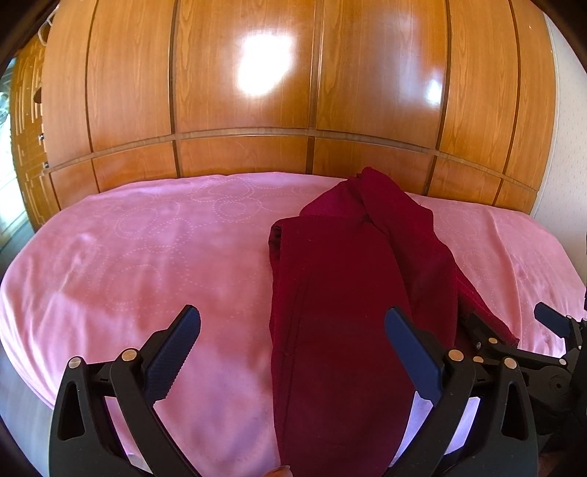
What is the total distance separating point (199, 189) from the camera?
0.511 m

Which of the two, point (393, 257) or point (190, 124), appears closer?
point (393, 257)

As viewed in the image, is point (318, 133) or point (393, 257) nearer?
point (393, 257)

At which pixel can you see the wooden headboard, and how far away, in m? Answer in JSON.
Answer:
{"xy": [256, 91], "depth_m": 0.483}

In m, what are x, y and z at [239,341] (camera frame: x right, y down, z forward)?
(-0.055, 0.100, 0.211)

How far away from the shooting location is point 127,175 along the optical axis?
1.895 ft

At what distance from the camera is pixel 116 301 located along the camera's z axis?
8.93 inches

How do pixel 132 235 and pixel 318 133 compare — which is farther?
pixel 318 133

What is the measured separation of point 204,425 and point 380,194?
1.384 feet

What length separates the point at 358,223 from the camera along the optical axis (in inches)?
13.21

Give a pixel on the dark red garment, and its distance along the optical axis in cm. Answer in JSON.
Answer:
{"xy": [349, 275], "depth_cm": 22.7}

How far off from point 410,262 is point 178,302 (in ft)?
0.948

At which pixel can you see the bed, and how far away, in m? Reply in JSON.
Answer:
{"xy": [146, 257], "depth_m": 0.311}

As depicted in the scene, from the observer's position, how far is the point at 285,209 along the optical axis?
452mm

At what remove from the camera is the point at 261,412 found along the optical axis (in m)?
0.152

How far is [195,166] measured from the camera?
1.945 feet

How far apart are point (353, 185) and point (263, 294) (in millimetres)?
298

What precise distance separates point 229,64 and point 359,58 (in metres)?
0.333

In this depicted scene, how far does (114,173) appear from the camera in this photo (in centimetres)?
56.5

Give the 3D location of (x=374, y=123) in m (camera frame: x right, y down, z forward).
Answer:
(0.221, -0.325, 0.528)
